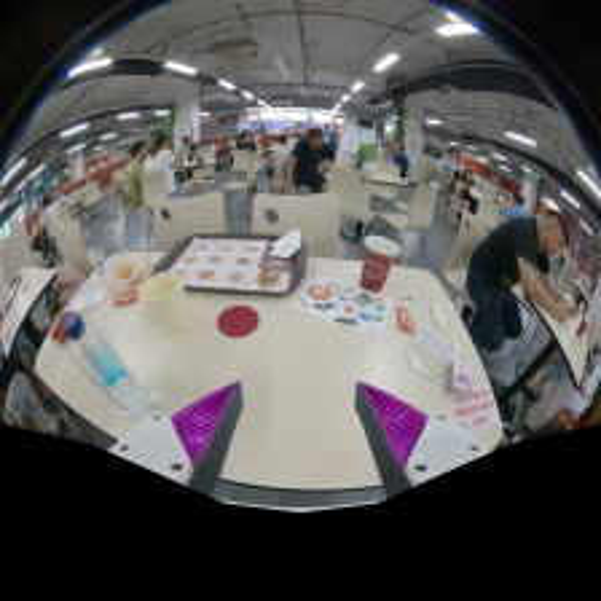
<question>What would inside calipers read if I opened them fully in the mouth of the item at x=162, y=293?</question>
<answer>8cm</answer>
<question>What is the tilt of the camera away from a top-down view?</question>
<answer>49 deg</answer>
